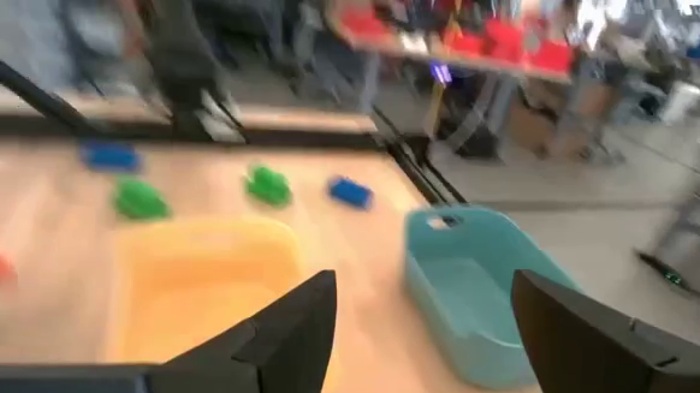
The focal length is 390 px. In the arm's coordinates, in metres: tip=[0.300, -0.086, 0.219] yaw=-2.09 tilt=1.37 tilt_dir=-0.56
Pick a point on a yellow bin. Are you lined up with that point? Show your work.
Yellow bin: pixel (207, 269)
Where the gripper would land if lowered straight down: below the image
Offset right in the image ≈ -0.143 m
Offset up in the image ≈ 0.202 m
Image right, in the arm's axes = (cos(yaw), sin(yaw)) = (cos(-2.09), sin(-2.09)) = (-0.496, -0.868)
Image up, in the arm's axes = (-sin(yaw), cos(yaw)) = (0.868, -0.496)
Move = offset right × image right + offset up × image up = -0.143 × (-0.496, -0.868) + 0.202 × (0.868, -0.496) = (0.246, 0.024) m
Target = tip + move = (0.300, -0.086) + (0.246, 0.024) = (0.546, -0.062) m
Distance to move = √(0.246² + 0.024²) = 0.247 m
Lined up (within 0.02 m)? 0.247 ≥ 0.02, so no
